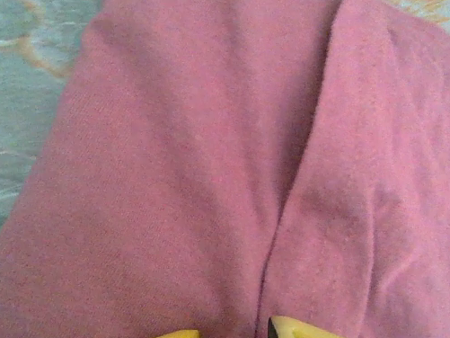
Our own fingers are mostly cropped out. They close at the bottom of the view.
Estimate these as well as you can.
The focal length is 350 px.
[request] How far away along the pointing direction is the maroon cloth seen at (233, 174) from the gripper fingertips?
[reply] 0.029 m
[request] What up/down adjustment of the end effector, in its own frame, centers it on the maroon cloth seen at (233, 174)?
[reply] up by 0.034 m
